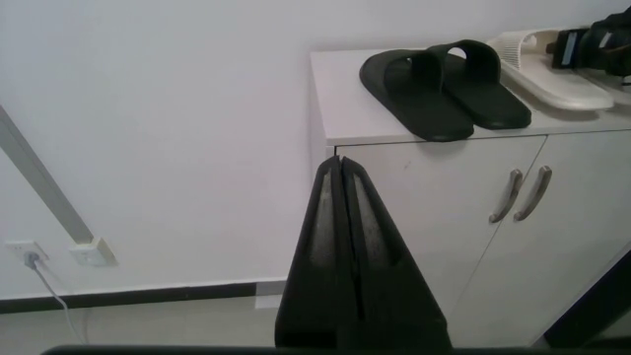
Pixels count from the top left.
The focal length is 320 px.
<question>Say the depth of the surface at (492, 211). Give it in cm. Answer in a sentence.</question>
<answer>Its depth is about 39.0 cm.</answer>
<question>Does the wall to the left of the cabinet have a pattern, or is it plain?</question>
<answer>Plain and smooth</answer>
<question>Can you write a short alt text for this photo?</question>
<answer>A black gripper points toward a white cabinet with dark slippers and other items on top, beside a plain wall with a plugged-in cable.</answer>
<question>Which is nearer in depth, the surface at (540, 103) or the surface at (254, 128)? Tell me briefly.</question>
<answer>The surface at (540, 103), I think.</answer>
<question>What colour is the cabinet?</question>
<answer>White</answer>
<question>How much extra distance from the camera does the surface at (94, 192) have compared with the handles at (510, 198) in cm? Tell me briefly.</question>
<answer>Looks like 24.5 cm.</answer>
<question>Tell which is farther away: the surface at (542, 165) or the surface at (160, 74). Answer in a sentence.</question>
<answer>It's the surface at (160, 74).</answer>
